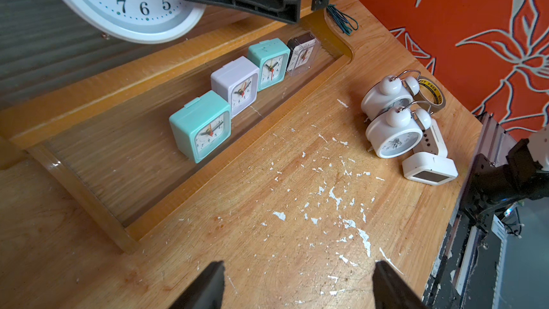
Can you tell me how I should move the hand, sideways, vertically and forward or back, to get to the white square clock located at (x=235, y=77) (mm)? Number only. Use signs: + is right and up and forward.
-76, 40, 219
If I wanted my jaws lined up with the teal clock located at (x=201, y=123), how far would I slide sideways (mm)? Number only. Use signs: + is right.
-100
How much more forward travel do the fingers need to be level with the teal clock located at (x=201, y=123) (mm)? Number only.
154
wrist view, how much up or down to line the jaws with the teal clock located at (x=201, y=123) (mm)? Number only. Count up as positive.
7
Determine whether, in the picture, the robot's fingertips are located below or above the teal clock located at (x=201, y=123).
below
